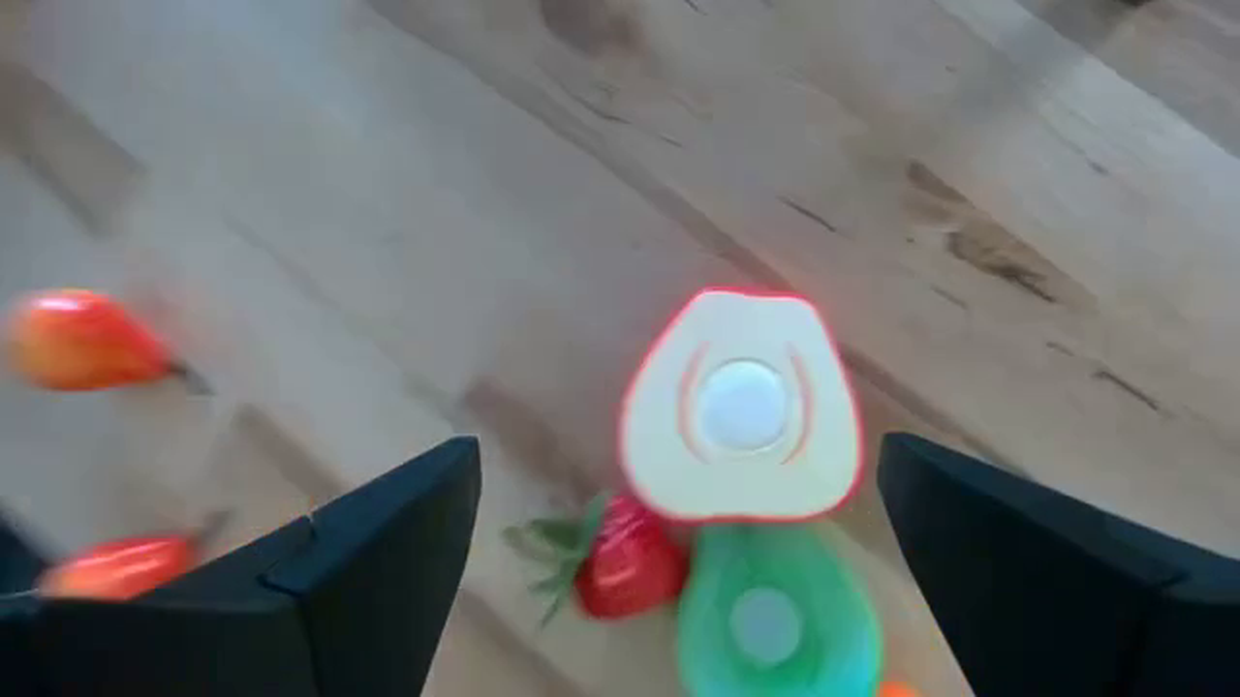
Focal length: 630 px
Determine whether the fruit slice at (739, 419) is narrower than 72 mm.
yep
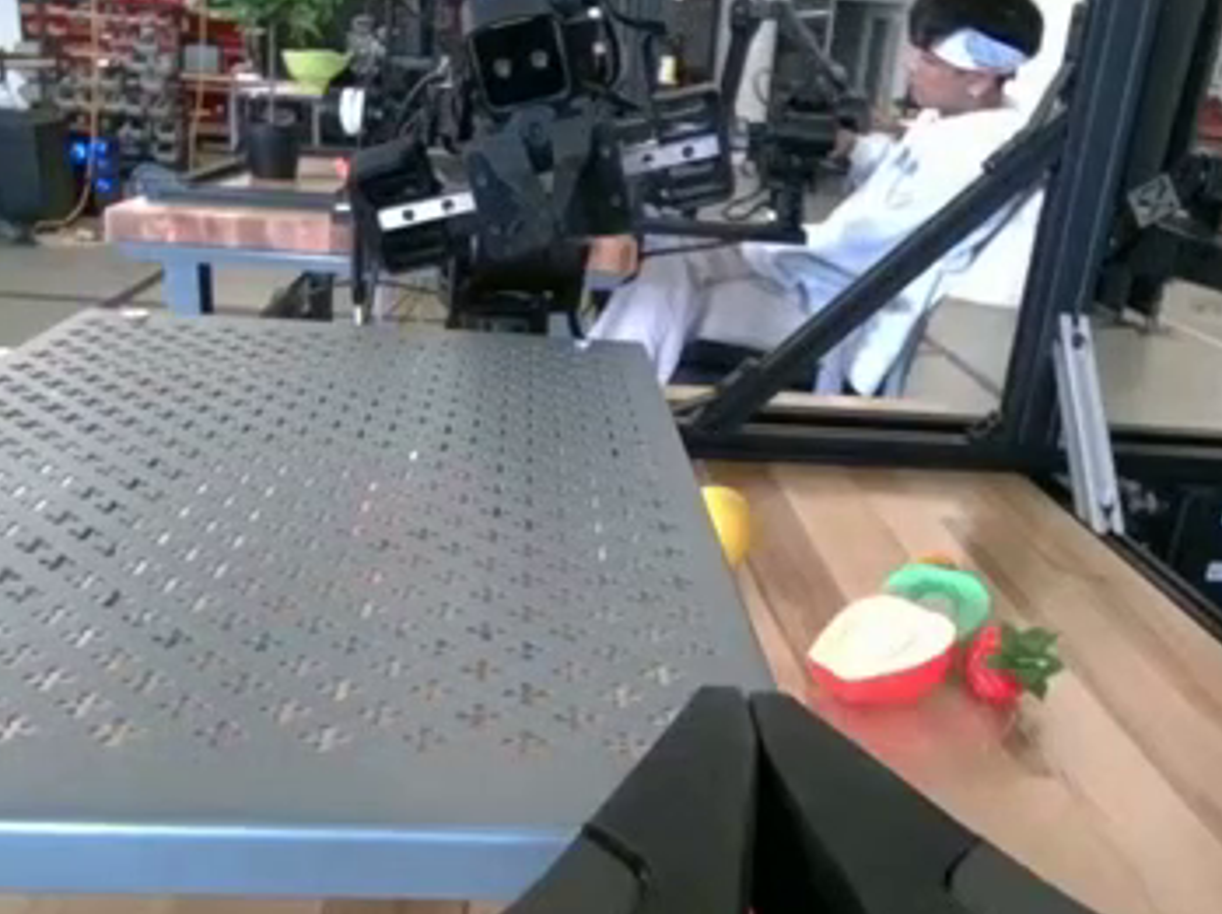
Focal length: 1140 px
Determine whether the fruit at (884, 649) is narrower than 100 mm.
yep
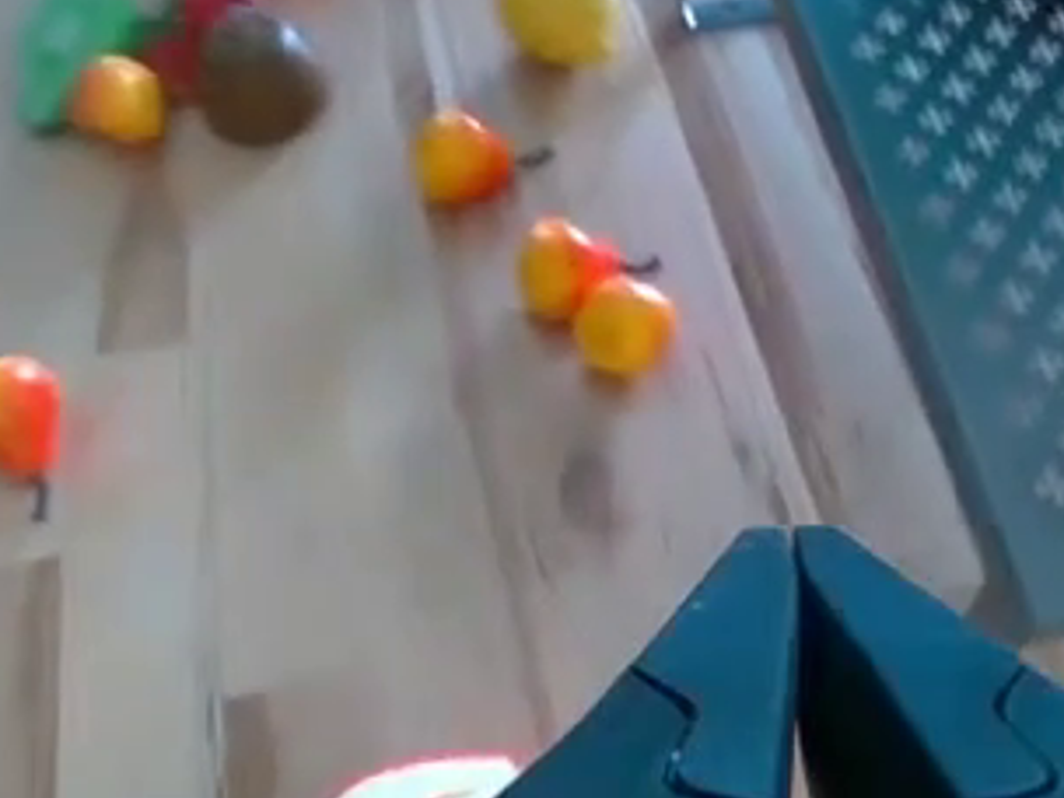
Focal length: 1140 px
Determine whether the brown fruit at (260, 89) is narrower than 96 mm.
yep
